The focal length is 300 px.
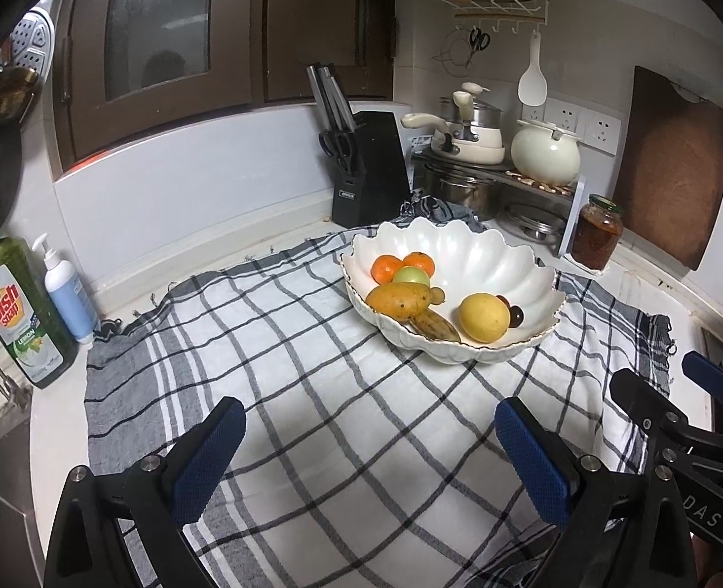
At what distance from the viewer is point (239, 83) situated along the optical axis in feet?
1.329

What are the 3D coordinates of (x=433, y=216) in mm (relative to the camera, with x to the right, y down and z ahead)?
(153, -167, 630)

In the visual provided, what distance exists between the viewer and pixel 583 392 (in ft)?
0.893

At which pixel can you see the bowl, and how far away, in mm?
(473, 254), 459 mm

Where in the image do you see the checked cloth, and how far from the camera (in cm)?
[324, 397], 28.8 cm

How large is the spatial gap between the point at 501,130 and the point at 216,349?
0.800m

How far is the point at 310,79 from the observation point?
1.396ft

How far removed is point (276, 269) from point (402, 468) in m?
0.356

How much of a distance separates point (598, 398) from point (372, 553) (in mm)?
286

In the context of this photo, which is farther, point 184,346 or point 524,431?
point 184,346

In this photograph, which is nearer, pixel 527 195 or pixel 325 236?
pixel 325 236

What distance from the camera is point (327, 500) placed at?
20.2 cm

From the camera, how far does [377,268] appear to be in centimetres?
40.6

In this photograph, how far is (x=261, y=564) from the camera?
0.152m

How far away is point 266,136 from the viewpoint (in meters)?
0.482

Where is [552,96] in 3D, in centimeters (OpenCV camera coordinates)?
(44.7, -48.4, 50.4)

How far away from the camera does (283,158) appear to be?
1.735 ft

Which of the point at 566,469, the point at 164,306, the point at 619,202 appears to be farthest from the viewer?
the point at 619,202

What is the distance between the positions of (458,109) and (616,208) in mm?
388
